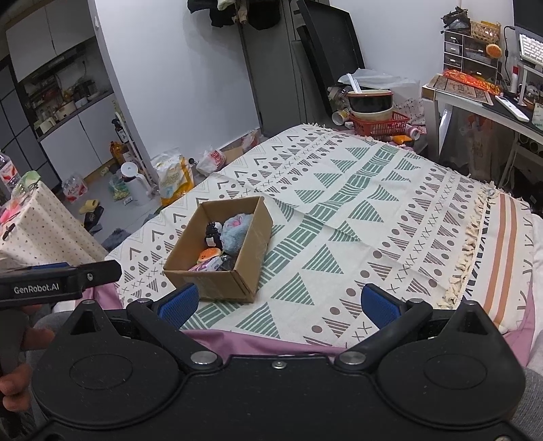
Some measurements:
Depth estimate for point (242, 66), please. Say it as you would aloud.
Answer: five feet
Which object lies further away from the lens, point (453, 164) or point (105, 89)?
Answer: point (105, 89)
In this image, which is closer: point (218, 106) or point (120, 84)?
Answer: point (120, 84)
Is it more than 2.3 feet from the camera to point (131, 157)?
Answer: yes
